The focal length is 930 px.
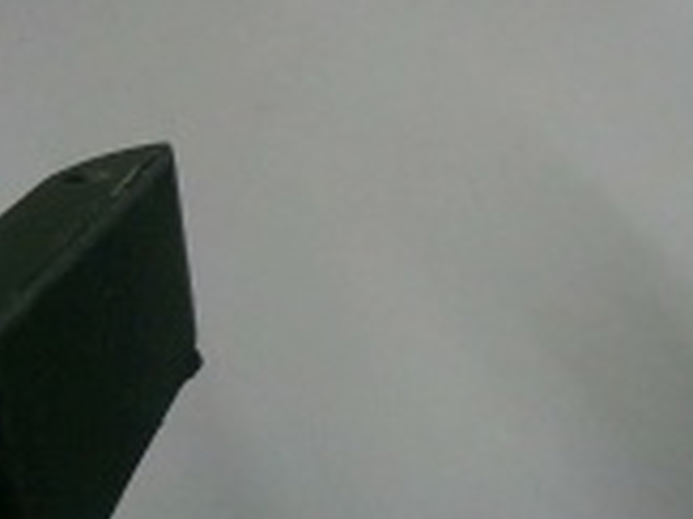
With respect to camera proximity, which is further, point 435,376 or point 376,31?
point 376,31

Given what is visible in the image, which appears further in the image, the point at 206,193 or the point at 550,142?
the point at 206,193

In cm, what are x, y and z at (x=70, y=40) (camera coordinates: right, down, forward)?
(-6.8, -5.6, 24.3)

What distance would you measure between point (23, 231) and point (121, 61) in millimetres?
152

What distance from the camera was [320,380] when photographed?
0.17 metres

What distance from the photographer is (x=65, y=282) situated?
0.270 ft

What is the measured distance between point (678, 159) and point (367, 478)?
0.264 feet

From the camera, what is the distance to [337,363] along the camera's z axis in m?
0.17

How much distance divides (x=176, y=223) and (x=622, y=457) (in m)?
0.08

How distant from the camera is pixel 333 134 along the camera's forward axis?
198 millimetres

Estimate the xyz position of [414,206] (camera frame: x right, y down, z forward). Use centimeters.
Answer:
(1.4, -1.1, 18.2)

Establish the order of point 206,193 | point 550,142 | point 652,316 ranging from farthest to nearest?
point 206,193 → point 550,142 → point 652,316

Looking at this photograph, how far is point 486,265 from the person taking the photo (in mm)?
170

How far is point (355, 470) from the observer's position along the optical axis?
16.2 centimetres

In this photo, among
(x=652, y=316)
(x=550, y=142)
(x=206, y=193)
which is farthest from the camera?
(x=206, y=193)

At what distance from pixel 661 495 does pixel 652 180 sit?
0.06m

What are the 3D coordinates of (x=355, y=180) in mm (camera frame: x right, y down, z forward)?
(2, -16, 190)

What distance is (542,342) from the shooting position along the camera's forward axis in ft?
0.52

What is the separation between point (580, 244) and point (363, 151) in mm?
52

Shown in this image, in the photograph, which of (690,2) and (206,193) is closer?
(690,2)

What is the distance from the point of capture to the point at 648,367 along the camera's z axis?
5.91 inches

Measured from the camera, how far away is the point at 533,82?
18.5cm
